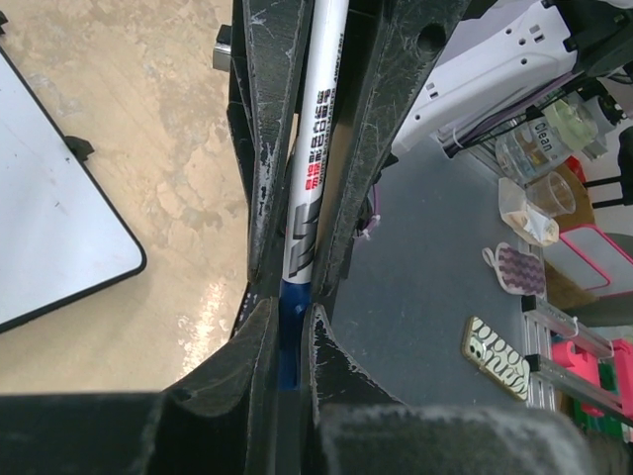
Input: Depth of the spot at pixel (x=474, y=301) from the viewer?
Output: The camera is 697 mm from the spot at pixel (x=474, y=301).
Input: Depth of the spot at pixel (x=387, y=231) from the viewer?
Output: The camera is 639 mm from the spot at pixel (x=387, y=231).
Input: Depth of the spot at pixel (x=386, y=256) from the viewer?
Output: The camera is 617 mm from the spot at pixel (x=386, y=256).
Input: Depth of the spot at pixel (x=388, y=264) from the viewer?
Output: The camera is 613 mm from the spot at pixel (x=388, y=264).
